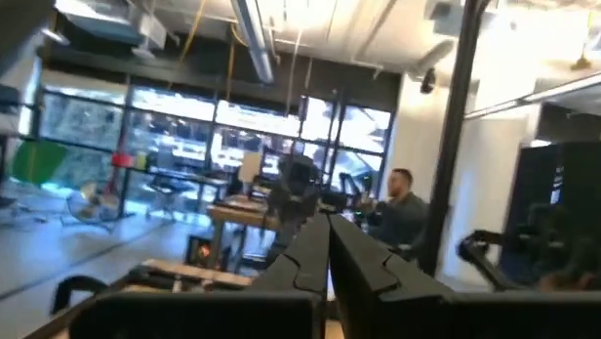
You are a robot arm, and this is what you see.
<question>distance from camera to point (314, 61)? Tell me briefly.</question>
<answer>About 471cm from the camera.</answer>
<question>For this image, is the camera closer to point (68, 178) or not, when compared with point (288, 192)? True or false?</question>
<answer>False</answer>
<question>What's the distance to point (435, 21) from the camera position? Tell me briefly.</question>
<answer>It's roughly 311cm from the lens.</answer>
